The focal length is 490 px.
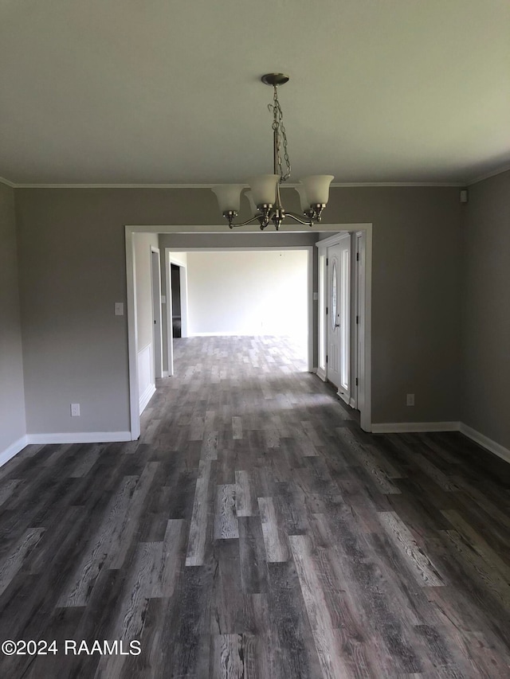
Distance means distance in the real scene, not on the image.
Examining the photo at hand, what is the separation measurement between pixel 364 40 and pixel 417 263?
3121 millimetres

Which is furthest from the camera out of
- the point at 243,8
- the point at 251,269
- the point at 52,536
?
the point at 251,269

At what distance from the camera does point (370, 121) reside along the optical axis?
2.84 m

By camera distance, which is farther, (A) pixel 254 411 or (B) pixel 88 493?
(A) pixel 254 411

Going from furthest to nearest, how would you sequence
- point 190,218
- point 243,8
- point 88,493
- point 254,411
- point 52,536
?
point 254,411, point 190,218, point 88,493, point 52,536, point 243,8

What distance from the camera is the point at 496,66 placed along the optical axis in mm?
2156

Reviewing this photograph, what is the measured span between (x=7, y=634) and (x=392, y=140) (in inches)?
135

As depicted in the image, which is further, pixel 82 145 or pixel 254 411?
pixel 254 411

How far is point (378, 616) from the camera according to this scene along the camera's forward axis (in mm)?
2234

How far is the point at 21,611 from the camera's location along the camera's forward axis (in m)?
2.29

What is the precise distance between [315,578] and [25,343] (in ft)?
11.3

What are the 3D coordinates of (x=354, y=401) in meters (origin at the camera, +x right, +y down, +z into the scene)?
(1.17, 0.73, 5.80)

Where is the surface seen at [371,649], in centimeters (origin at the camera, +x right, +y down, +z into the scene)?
(48, 128, 203)

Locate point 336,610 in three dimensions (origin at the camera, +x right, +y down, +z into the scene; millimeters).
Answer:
(377, 1253, 2277)

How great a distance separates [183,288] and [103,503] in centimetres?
998

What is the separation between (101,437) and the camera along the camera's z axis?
15.7ft

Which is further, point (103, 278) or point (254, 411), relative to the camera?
point (254, 411)

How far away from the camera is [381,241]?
15.5 ft

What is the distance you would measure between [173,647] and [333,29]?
2.52 metres

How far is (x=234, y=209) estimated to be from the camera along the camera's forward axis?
2537 mm

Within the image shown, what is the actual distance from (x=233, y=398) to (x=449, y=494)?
3462mm

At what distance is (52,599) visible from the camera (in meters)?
2.38

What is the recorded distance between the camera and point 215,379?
25.5 feet
